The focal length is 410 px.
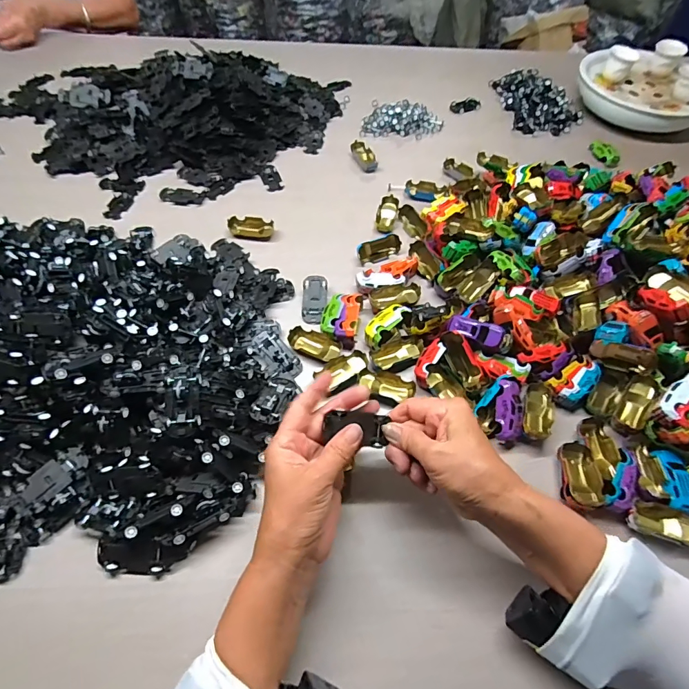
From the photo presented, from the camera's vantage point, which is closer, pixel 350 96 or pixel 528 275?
pixel 528 275

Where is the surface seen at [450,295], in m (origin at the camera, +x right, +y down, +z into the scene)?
(0.139, -0.064, 0.530)

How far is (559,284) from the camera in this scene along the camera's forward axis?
532mm

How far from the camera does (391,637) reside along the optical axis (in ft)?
1.121

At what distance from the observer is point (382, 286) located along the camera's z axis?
52.1cm

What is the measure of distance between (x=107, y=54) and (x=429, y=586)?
1.136m

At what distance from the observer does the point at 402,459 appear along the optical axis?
34.3cm

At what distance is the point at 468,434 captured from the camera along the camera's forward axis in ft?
1.034

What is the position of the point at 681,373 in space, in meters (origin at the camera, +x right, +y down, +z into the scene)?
(0.358, 0.031, 0.423)

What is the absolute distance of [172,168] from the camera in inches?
26.56

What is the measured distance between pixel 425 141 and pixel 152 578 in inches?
29.76

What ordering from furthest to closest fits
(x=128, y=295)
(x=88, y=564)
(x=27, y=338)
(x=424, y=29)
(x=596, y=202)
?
(x=424, y=29) > (x=596, y=202) > (x=128, y=295) > (x=27, y=338) > (x=88, y=564)

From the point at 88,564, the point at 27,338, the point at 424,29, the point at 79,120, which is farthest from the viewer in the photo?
the point at 424,29

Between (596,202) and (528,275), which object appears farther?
(596,202)

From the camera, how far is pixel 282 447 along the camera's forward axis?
0.326 meters

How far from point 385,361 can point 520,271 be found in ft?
0.670

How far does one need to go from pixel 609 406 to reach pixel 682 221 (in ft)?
0.951

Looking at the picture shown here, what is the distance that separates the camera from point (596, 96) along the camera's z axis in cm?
75.9

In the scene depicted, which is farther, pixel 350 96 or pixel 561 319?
pixel 350 96

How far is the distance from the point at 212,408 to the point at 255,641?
19.1 cm

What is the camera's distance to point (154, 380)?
0.392 metres

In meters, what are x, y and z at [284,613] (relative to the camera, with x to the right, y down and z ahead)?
(-0.042, 0.190, 0.284)

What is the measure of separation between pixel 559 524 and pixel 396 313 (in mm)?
273
